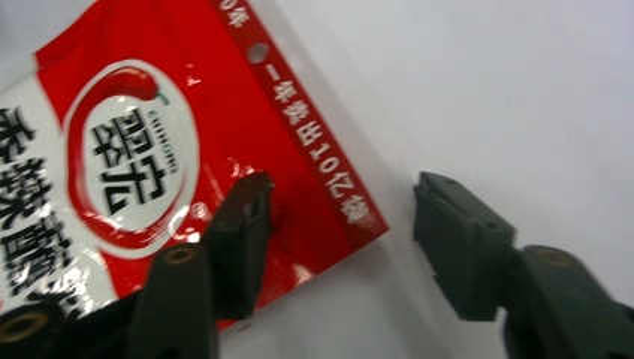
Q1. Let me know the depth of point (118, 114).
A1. around 13.4 centimeters

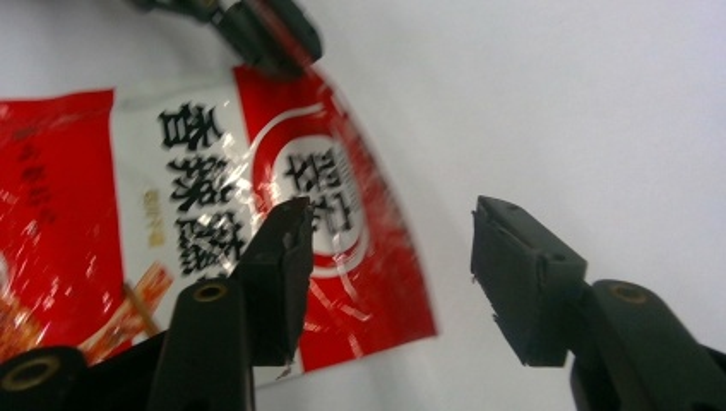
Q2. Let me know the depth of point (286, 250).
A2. around 7.5 centimeters

